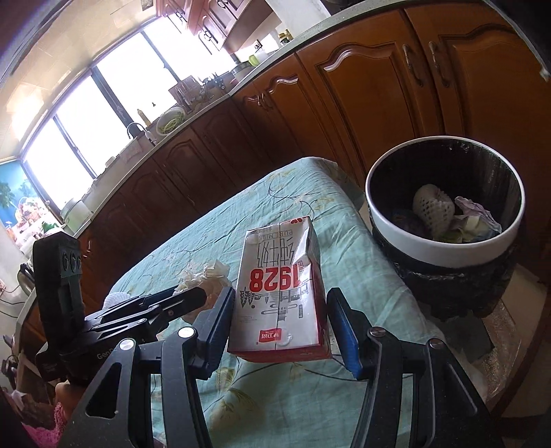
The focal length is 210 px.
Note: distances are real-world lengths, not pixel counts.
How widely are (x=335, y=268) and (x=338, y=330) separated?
0.389ft

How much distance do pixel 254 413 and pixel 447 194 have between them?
1.196ft

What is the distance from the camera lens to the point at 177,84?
1285 mm

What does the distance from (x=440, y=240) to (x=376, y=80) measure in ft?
1.516

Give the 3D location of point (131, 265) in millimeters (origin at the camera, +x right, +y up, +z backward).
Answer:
(-1181, -230, -1384)

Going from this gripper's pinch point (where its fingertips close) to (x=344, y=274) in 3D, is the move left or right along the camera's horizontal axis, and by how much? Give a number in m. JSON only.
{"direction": "right", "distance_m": 0.060}

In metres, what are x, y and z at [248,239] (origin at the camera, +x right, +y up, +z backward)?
(-0.019, -0.002, -0.130)

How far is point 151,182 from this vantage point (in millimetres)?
1246

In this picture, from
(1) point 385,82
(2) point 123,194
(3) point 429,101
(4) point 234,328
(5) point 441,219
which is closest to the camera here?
(4) point 234,328

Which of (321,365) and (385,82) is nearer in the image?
(321,365)

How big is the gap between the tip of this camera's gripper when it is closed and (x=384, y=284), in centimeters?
9.5

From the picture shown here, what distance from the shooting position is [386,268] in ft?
0.576

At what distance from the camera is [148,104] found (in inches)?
55.00

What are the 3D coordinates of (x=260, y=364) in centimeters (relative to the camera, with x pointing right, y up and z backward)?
(-1.6, -11.1, -16.0)

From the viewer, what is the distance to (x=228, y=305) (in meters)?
0.100

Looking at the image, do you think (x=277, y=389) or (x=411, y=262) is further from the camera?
(x=411, y=262)

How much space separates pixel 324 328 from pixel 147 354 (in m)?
0.080

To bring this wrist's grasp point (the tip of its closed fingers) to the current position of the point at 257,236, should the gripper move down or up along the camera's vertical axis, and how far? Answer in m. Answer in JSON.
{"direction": "up", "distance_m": 0.036}

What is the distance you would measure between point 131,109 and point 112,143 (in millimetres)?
378

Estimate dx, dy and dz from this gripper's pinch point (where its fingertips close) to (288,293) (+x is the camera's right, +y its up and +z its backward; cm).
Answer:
(0.3, 0.9, 2.8)

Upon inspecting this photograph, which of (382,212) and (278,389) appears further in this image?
(382,212)

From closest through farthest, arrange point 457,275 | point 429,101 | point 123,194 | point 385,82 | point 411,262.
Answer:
point 457,275
point 411,262
point 429,101
point 385,82
point 123,194

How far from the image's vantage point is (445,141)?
0.203 m

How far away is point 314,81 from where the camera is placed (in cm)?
59.0

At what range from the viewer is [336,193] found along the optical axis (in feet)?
0.955

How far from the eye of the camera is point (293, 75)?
25.20 inches

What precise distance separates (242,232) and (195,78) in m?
1.825
